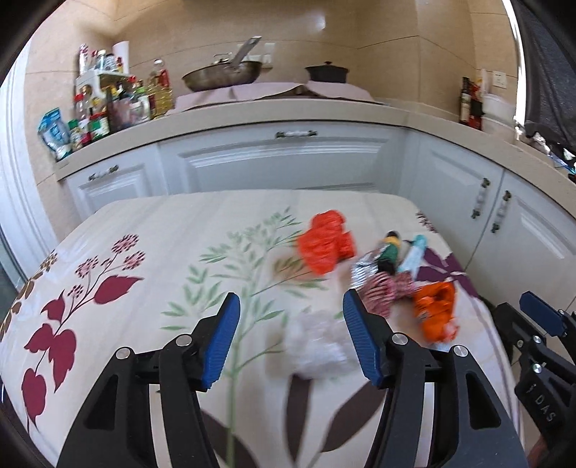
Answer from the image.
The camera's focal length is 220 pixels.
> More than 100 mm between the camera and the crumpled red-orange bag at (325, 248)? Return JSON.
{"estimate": true}
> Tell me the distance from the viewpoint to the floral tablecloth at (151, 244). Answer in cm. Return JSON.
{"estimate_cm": 28.6}
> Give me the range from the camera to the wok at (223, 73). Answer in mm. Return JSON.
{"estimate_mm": 554}
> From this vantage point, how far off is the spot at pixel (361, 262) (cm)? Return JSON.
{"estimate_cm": 22.9}
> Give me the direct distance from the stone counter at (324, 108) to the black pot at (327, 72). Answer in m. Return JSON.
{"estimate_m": 0.343}
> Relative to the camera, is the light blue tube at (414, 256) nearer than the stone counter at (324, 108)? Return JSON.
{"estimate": true}
